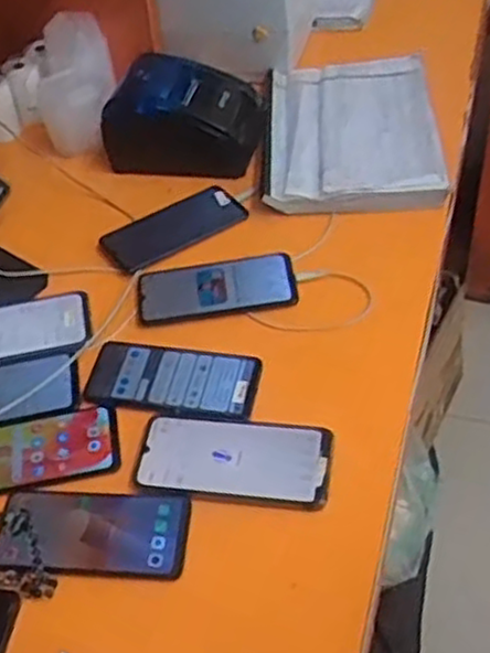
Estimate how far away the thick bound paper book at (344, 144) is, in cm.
98.0
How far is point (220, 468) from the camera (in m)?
0.70
